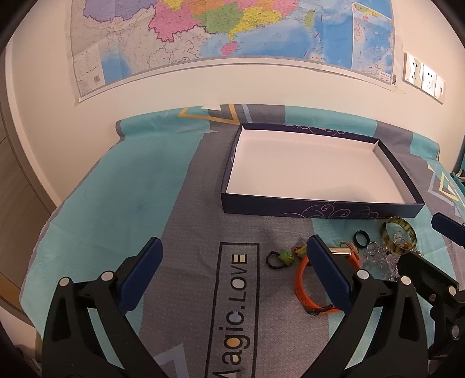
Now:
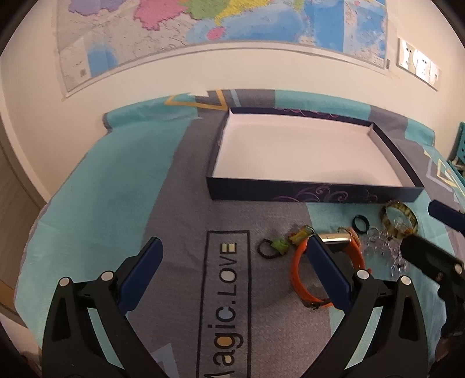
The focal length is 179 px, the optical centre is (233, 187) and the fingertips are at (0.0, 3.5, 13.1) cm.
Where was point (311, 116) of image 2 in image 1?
[319, 133]
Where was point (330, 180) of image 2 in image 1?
[335, 198]
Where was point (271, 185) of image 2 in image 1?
[280, 201]
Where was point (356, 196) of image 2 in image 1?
[358, 213]
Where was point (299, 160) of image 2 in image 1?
[306, 178]
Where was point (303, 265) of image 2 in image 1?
[307, 275]
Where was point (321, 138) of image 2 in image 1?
[328, 155]
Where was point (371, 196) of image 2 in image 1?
[373, 212]
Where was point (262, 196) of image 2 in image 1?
[271, 212]
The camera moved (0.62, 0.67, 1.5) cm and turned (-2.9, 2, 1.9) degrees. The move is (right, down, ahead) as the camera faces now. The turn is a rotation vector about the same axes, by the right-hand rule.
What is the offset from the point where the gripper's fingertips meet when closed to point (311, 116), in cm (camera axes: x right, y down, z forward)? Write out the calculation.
Match in image 1: (319, 133)
Lens distortion: too large to triangulate
Depth by eye ~ 28.4 cm
Right of the camera ~ 14.1 cm
Down from the camera ~ -12.8 cm
From the fingertips = (right, down, depth) - fingertips = (14.1, -12.8, 28.4) - (0.0, 3.5, 13.1) = (14.1, -16.3, 15.3) cm
Between the fingers? no
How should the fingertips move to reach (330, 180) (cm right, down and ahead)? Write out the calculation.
Match in image 1: (335, 198)
Lens distortion: too large to triangulate
Depth by eye ~ 19.9 cm
Right of the camera ~ 12.1 cm
Down from the camera ~ -0.8 cm
From the fingertips = (right, down, depth) - fingertips = (12.1, -0.8, 19.9) - (0.0, 3.5, 13.1) = (12.1, -4.3, 6.8) cm
Between the fingers? no
